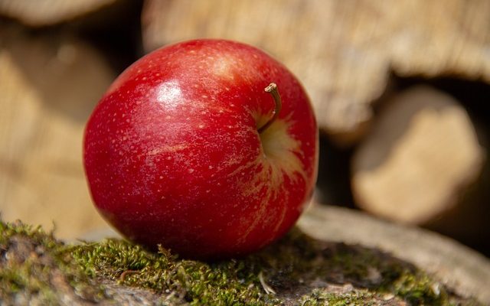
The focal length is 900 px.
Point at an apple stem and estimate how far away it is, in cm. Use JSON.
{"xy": [276, 108], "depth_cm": 30.8}
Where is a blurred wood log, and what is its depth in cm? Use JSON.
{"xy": [417, 158], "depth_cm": 46.6}
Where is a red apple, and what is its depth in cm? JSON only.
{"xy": [203, 150], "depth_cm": 29.5}
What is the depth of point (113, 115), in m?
0.307
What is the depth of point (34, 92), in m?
0.521
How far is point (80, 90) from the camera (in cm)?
52.6
